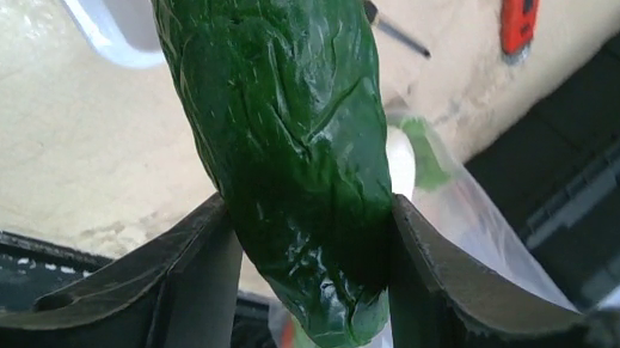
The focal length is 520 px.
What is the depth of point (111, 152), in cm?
31.4
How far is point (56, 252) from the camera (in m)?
0.340
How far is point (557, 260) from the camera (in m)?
0.543
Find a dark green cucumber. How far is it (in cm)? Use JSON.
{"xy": [264, 49], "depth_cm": 9.2}
